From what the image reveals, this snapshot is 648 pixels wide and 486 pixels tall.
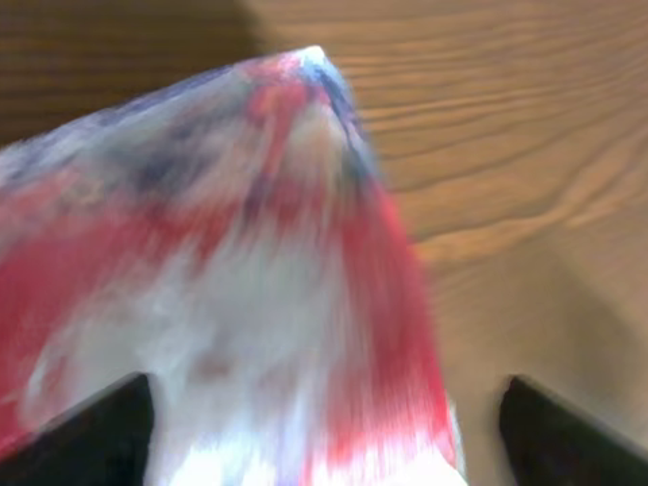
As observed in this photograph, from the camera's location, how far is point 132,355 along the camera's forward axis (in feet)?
0.507

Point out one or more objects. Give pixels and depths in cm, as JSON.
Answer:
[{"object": "blurred packet", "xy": [200, 272], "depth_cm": 16.6}]

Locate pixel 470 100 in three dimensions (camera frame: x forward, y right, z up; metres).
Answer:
(0.243, 0.081, 0.079)

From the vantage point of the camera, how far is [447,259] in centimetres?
23.2

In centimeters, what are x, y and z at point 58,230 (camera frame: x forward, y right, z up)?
(14.3, -8.7, 0.4)

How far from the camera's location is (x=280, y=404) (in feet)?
0.596

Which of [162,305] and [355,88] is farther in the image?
[355,88]

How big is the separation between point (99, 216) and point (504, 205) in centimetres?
21.0

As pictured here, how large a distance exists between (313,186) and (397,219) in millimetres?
49

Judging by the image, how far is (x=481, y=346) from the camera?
24.3 centimetres

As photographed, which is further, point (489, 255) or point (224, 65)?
point (489, 255)

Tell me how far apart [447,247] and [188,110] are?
14.4cm

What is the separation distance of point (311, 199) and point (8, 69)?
11.5cm

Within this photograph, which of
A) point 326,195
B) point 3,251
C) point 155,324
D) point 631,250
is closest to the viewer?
point 3,251

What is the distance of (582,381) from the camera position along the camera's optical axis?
0.952 ft

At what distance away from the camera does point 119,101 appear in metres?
0.156

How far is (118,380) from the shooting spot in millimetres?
153

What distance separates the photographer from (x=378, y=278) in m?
0.209
